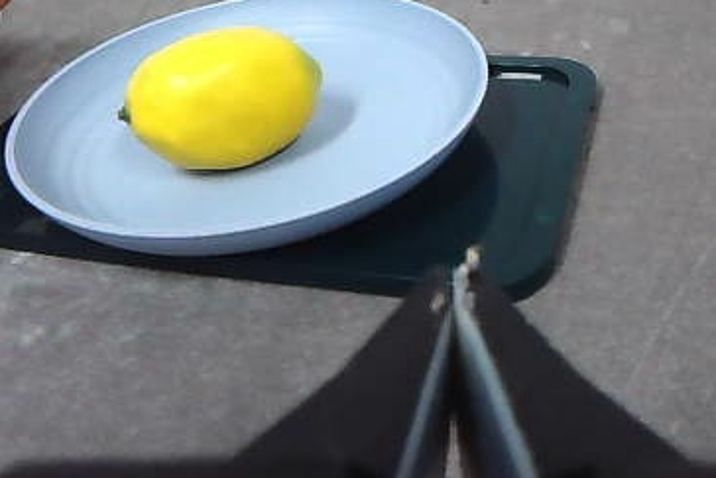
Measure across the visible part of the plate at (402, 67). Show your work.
True span ≈ 19.0 cm
Opposite edges: (9, 172), (487, 76)
Span in pixels = √((487 - 9)² + (172 - 76)²) = 488 px
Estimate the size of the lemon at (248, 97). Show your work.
True span ≈ 7.3 cm
Opposite edges: (126, 97), (317, 97)
Span in pixels = 317 - 126 = 191 px
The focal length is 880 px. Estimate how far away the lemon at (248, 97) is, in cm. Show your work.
Depth = focal length × true span / span in pixels = 880 × 7.3 / 191 = 33.6 cm
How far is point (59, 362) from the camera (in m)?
0.297
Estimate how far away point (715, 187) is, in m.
0.346
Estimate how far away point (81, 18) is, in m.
0.536
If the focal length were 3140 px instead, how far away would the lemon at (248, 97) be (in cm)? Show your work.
Depth = focal length × true span / span in pixels = 3140 × 7.3 / 191 = 120.0 cm
